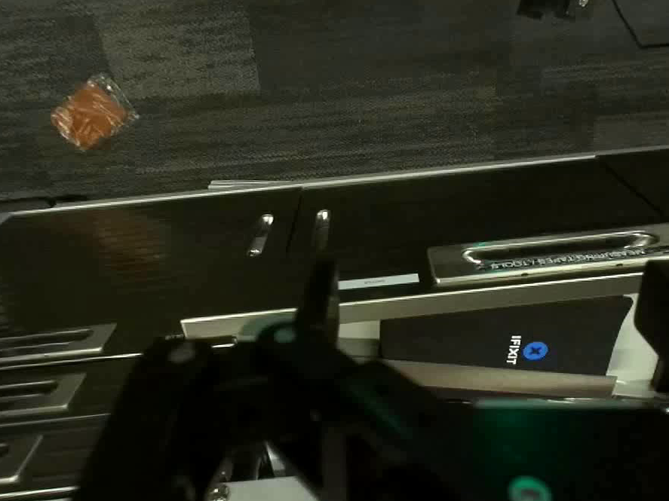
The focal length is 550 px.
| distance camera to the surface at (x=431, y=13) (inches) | 48.0 |
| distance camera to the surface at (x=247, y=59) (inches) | 50.9 |
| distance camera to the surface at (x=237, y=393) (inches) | 4.5 |
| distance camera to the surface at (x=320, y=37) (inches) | 49.6 |
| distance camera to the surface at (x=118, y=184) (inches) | 57.6 |
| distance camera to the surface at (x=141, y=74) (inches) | 52.2 |
